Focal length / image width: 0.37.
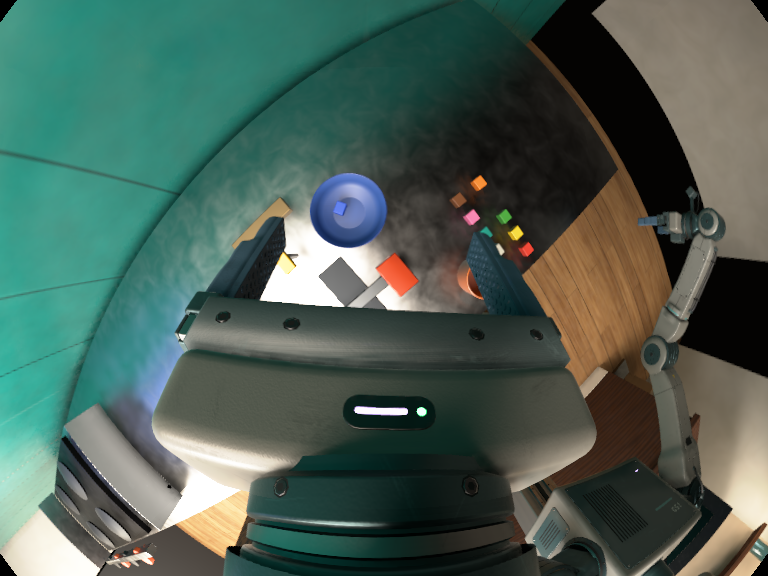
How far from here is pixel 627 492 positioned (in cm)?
30.6

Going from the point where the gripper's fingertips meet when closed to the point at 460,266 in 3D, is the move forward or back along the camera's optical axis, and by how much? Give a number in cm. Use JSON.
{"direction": "forward", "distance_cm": 46.5}

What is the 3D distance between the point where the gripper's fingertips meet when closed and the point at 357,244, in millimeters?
424

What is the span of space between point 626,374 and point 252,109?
3092mm

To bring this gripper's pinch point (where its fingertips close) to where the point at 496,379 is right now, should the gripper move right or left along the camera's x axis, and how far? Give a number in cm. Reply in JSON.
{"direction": "right", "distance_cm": 3.0}

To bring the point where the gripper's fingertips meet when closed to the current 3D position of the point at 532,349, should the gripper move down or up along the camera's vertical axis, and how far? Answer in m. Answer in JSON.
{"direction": "down", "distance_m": 0.047}

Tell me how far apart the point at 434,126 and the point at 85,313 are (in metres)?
1.16

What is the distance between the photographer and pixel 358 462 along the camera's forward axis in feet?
0.14

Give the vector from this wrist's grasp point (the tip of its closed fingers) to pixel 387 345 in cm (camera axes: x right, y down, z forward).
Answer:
(0.4, 4.4, -9.2)

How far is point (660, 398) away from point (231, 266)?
2.845ft

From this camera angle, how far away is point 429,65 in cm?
56.6

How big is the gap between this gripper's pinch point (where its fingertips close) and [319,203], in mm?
464

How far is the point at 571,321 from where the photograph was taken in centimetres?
171.1

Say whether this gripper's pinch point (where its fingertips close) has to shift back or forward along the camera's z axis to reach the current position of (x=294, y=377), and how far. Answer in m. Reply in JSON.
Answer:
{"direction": "back", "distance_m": 0.103}

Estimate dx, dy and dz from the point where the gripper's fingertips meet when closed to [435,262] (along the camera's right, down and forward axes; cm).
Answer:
(12.1, -2.9, 47.3)

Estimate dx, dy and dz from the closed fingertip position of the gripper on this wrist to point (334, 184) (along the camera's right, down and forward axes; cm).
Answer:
(-10.3, -19.3, 41.0)

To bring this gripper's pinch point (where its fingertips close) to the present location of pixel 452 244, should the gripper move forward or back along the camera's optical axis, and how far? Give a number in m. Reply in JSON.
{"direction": "forward", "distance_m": 0.470}

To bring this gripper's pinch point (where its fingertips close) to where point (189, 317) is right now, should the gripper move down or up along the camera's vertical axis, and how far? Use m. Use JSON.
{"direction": "down", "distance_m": 0.040}

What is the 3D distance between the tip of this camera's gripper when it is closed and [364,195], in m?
0.47

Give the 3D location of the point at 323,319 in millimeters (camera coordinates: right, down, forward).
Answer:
(-16, 8, 74)
